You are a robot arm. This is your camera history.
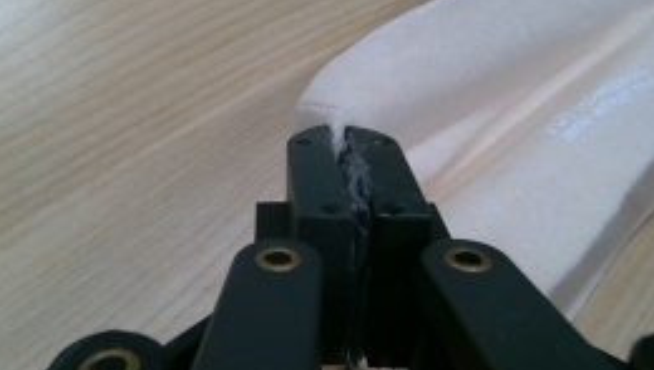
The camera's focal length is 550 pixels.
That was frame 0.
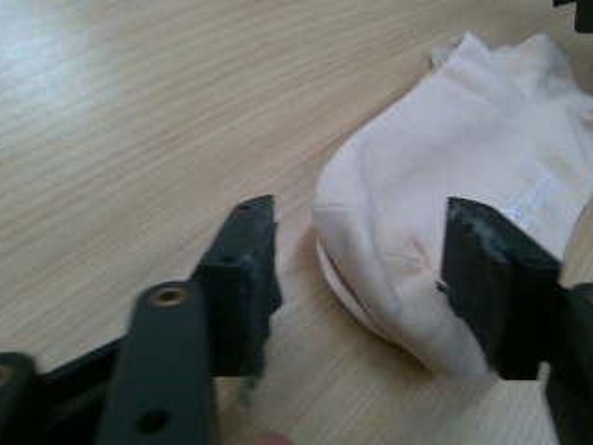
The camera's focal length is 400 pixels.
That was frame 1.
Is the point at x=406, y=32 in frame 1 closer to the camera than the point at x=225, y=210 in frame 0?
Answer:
no
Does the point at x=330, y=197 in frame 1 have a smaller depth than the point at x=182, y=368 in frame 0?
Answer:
no
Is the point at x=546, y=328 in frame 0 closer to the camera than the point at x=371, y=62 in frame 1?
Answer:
yes
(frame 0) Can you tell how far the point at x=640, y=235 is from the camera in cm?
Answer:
18.5
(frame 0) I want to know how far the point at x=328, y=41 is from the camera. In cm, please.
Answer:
20.2
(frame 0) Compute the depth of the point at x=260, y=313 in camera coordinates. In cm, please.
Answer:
6.2
